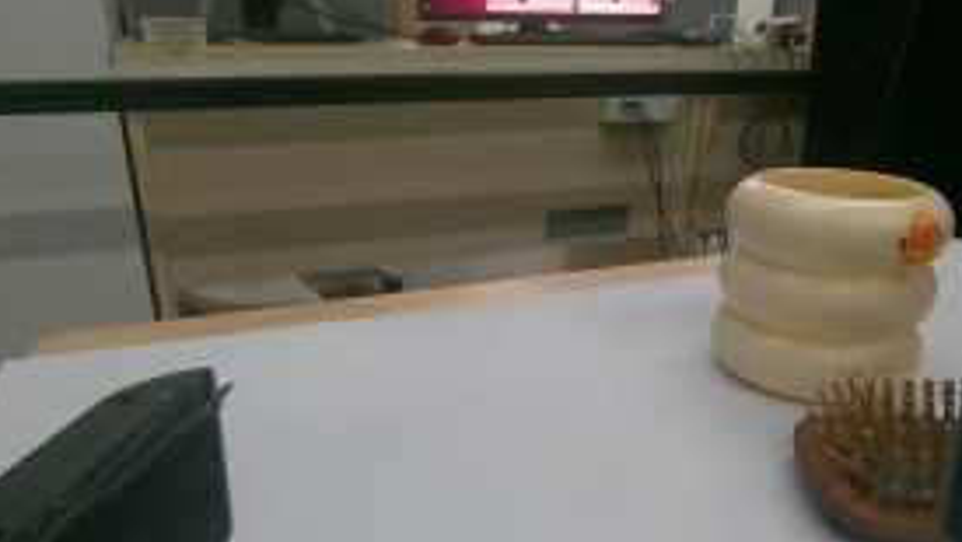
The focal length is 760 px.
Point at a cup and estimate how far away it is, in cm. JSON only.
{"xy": [830, 281], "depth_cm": 34.3}
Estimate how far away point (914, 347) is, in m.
0.367
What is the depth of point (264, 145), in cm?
139.4
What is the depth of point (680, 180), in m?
1.751
